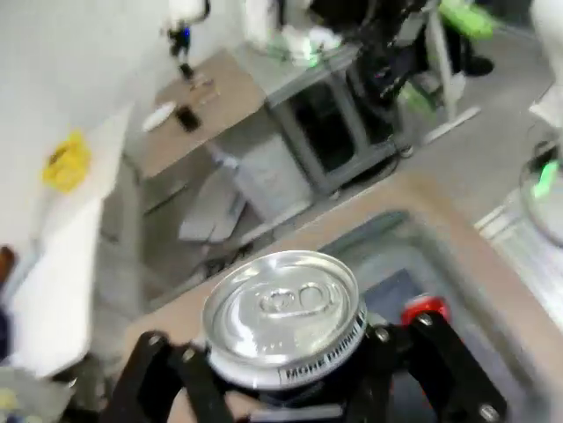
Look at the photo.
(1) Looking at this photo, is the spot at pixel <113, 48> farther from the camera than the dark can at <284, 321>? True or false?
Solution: True
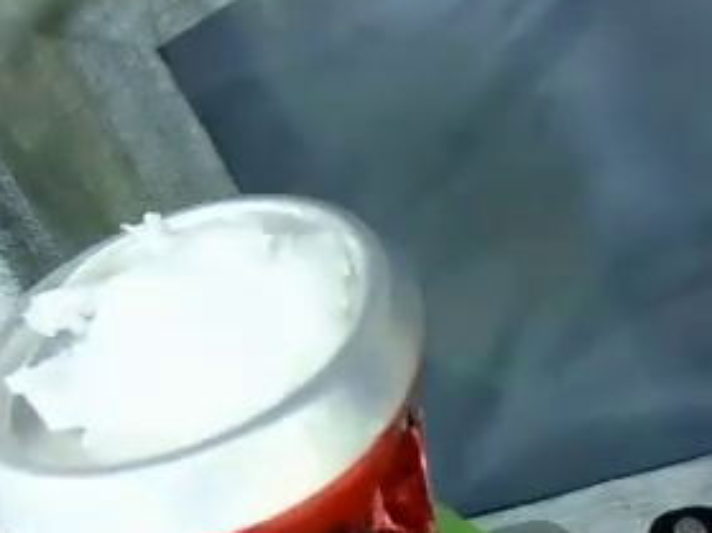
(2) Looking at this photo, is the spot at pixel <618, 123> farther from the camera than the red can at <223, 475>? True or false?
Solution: True
